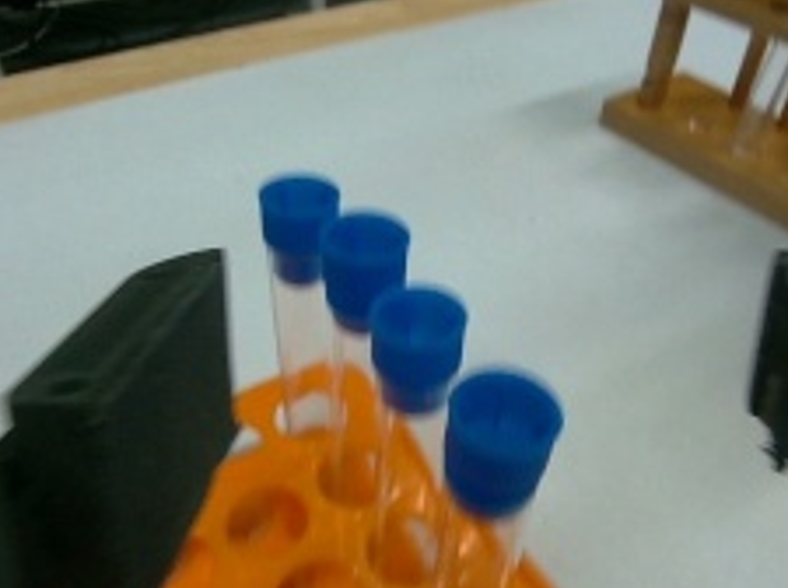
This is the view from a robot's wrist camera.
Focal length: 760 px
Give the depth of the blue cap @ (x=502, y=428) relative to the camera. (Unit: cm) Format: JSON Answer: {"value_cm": 11}
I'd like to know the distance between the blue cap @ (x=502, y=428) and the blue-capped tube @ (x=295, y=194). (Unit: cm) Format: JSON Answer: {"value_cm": 7}
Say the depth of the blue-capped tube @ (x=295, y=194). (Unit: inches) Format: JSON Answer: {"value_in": 6}
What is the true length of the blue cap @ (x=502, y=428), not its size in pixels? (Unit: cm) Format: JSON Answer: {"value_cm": 2}
